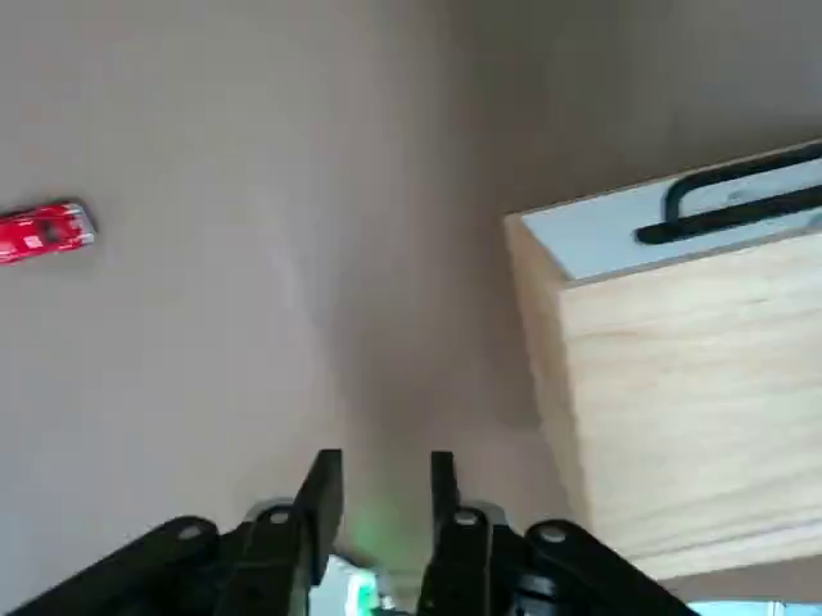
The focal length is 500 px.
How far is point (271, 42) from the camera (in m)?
0.416
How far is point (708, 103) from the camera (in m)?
0.429
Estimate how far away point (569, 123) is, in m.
0.439
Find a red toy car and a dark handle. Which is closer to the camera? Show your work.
Red toy car: pixel (58, 225), depth ≈ 46.9 cm
Dark handle: pixel (677, 227), depth ≈ 32.9 cm
Depths: 32.9 < 46.9
Closer: dark handle
